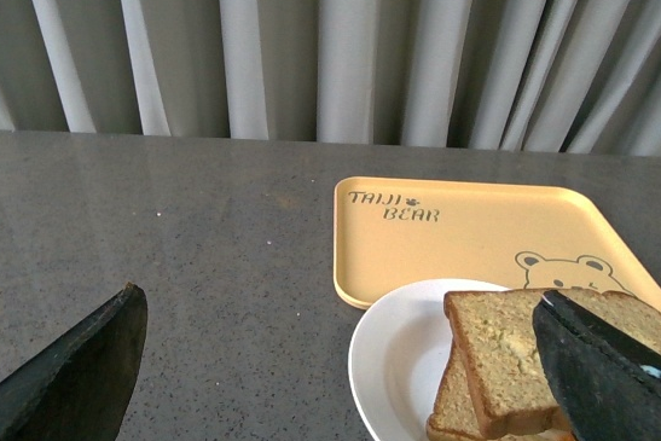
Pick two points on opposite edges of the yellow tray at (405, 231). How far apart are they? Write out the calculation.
Physical span ≈ 30.2 cm
Opposite edges: (335, 242), (629, 250)
Apparent span = √((629 − 335)² + (250 − 242)²) = 294 px
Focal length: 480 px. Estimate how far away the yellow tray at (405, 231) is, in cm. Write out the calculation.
Distance = focal length × physical span ÷ apparent span = 480 × 30.2 ÷ 294 = 49.3 cm
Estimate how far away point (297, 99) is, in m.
0.721
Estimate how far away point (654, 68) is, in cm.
62.8
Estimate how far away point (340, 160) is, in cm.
68.2
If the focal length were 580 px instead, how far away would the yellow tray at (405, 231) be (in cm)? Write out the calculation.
Distance = focal length × physical span ÷ apparent span = 580 × 30.2 ÷ 294 = 59.6 cm
